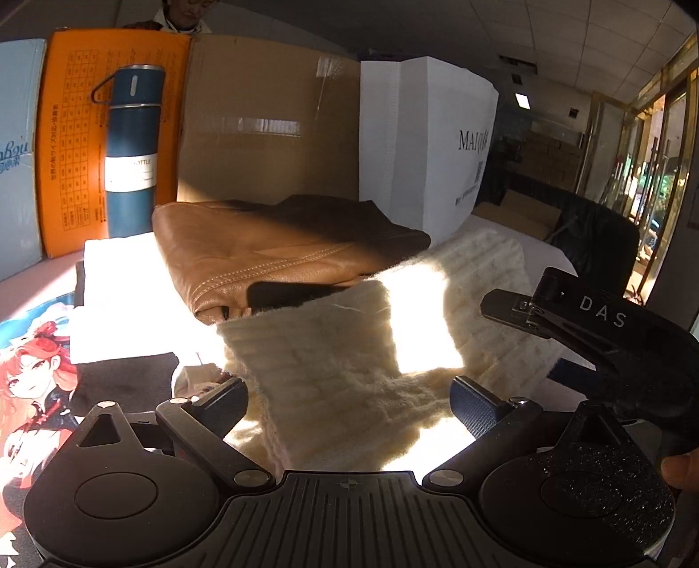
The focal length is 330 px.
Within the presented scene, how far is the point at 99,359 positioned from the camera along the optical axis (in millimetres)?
152

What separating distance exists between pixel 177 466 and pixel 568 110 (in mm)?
6153

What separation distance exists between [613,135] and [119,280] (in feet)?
17.036

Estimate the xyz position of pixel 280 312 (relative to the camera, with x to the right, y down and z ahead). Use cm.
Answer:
(-3.4, 1.4, 16.0)

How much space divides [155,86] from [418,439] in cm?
38.3

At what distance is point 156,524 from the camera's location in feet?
0.133

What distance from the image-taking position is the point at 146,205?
1.039 ft

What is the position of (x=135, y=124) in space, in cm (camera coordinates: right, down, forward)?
(-22.3, -17.0, 26.6)

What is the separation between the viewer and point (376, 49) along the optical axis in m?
4.453

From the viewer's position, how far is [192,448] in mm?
66

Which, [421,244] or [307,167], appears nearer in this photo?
[421,244]

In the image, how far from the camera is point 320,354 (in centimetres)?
14.8

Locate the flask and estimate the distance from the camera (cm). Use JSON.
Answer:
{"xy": [130, 158], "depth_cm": 28.0}

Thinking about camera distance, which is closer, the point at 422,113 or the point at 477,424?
the point at 477,424

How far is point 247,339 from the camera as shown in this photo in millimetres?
133

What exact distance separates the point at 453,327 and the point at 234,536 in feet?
0.519

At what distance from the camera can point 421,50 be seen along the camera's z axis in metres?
4.081

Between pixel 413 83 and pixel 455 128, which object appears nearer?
pixel 413 83
